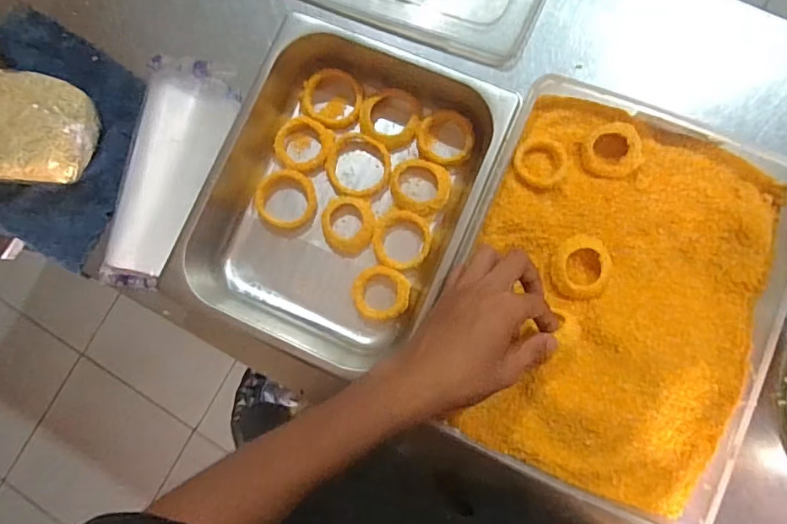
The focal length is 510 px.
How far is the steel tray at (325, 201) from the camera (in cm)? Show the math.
Edge pixels: (413, 55), (267, 372)
Real size ~ 37.0 cm
Size in the image = sqrt((413 - 267)**2 + (372 - 55)**2) = 349 px
Distance = focal length * real size / size in the image = 510 * 37.0 / 349 = 54.1 cm
